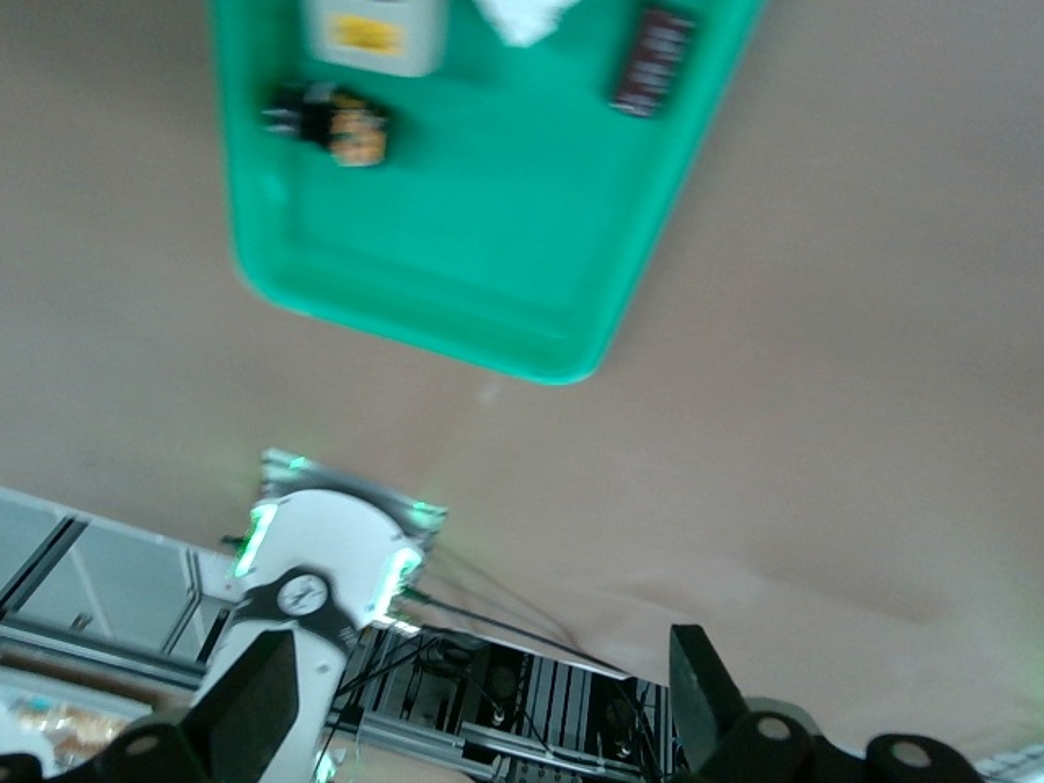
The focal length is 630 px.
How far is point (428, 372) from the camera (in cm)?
52.8
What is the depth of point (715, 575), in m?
0.667
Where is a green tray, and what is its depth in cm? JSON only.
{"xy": [473, 261], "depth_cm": 44.5}
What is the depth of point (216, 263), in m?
0.482
